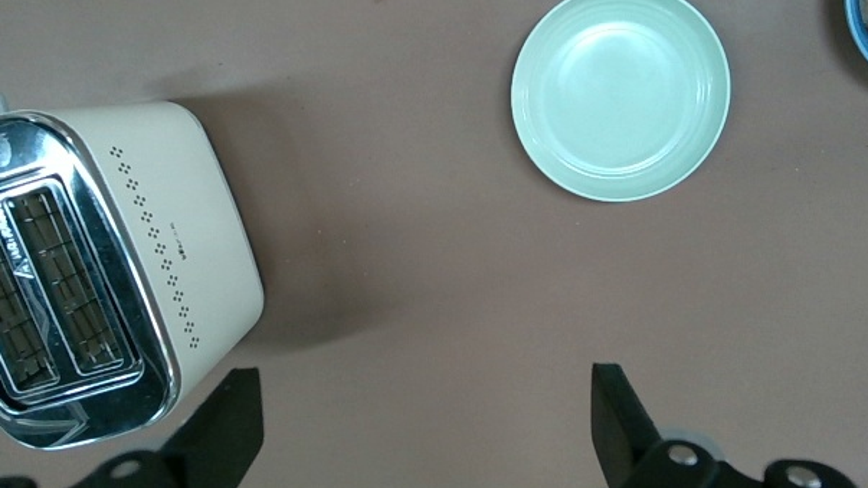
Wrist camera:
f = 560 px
Measured sideways from the fingers, the position of the toaster is 22.9 cm to the left.
The side offset from the fingertips to the blue plate at (x=622, y=71) works out to 15.8 cm to the right.
Measured along the approach axis, the fingertips are short of the blue plate at (x=622, y=71) by 37.2 cm.
Looking down the gripper's axis, the fingertips are behind the toaster by 22.7 cm.
